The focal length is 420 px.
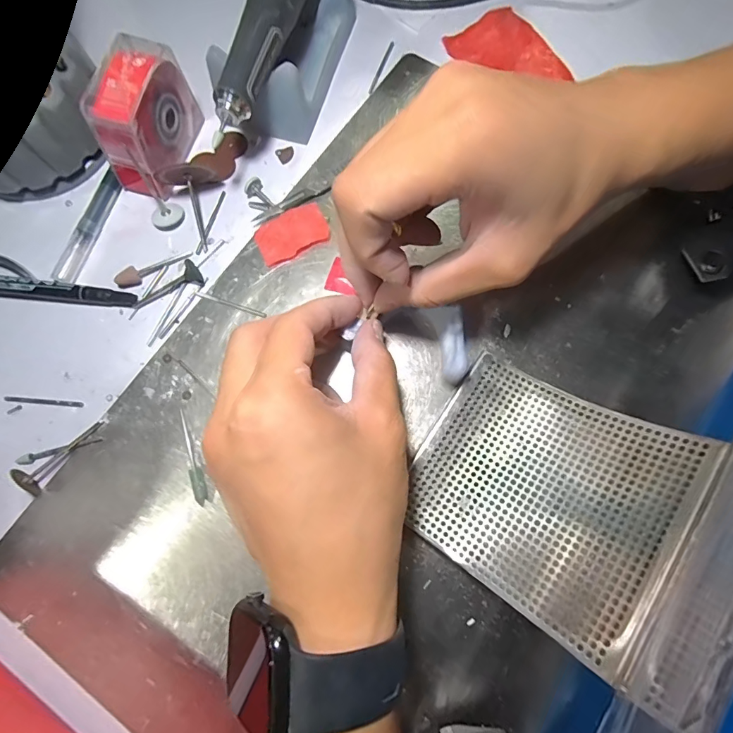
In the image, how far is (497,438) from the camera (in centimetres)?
20.9

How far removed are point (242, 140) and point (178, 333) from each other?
5.22 inches

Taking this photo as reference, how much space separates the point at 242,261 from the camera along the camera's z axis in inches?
9.64

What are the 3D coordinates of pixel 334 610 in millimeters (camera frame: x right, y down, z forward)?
(-11, 83, 142)

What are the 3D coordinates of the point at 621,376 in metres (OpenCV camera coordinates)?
(0.137, 0.005, 0.224)

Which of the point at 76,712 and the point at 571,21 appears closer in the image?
the point at 76,712

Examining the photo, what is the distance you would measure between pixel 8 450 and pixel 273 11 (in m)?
0.28

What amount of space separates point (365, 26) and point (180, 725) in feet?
1.38

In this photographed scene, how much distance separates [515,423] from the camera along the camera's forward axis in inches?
8.26

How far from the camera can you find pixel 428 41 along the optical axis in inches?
11.00

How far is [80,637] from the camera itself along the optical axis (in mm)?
203

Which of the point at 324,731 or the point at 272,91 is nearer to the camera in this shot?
the point at 324,731

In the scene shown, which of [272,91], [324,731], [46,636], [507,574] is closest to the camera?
[324,731]

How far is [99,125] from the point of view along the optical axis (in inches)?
8.59

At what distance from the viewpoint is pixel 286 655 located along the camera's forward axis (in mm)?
135

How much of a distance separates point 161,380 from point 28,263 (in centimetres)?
11.5

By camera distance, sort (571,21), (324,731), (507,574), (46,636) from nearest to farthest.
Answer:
(324,731)
(507,574)
(46,636)
(571,21)

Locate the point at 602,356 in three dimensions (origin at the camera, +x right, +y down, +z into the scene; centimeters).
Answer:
(12.9, -0.6, 22.8)

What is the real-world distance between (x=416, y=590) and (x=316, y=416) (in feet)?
0.38

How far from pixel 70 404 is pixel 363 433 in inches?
6.90

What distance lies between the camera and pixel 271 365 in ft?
0.51

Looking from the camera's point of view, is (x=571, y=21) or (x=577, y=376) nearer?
(x=577, y=376)

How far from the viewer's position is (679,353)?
227 millimetres
